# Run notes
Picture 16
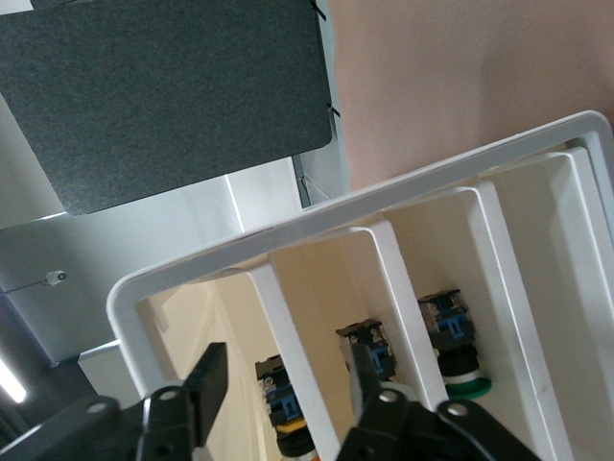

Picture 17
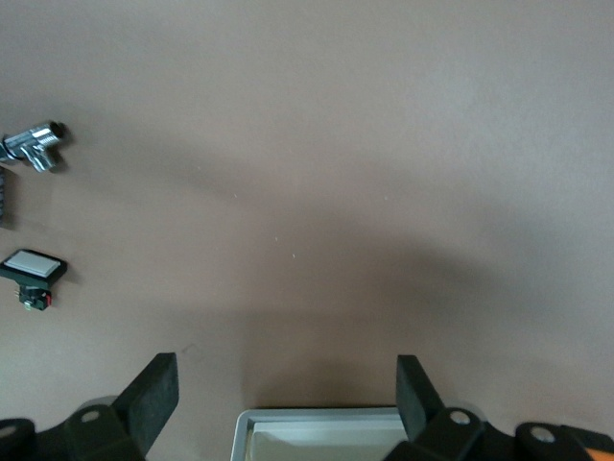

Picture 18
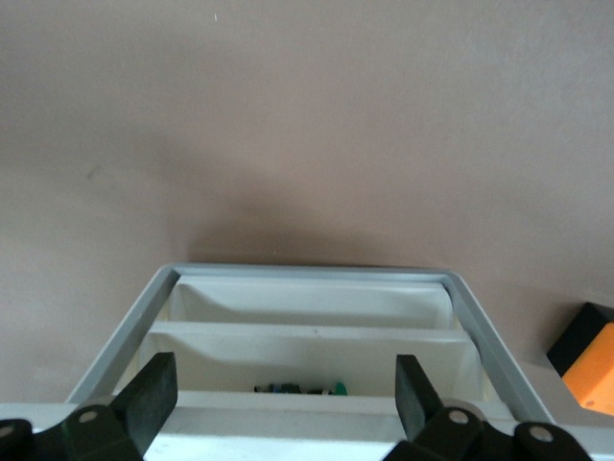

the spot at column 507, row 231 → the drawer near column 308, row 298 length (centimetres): 19
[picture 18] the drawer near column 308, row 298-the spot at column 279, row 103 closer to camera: spot at column 279, row 103
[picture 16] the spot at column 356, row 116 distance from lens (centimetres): 58
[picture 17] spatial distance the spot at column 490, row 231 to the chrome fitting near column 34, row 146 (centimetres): 44
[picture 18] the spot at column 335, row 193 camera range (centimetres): 33
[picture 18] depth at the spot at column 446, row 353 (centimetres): 28
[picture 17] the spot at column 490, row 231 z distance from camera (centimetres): 38
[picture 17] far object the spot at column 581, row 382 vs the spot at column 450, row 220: spot at column 581, row 382
